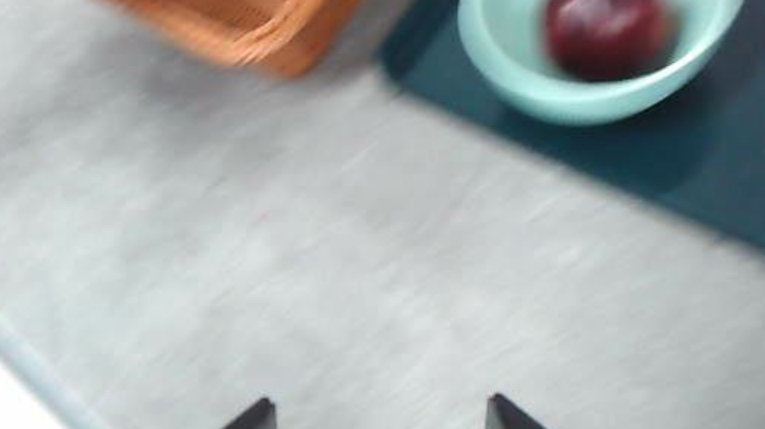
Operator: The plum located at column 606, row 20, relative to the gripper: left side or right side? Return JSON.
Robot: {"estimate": "right"}
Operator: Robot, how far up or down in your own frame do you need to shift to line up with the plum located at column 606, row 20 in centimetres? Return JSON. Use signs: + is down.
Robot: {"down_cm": -6.0}
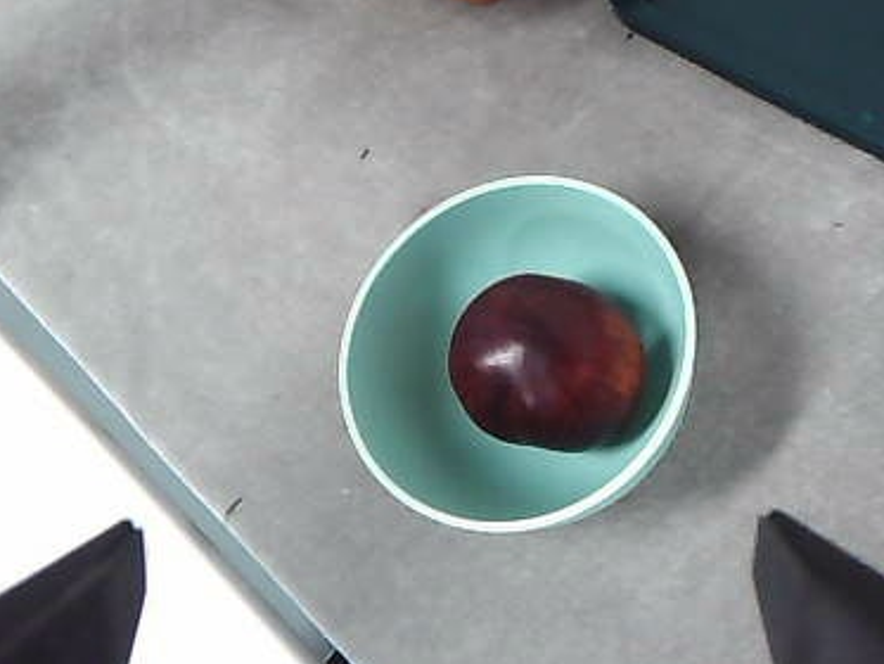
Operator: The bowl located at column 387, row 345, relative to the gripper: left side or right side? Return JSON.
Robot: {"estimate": "left"}
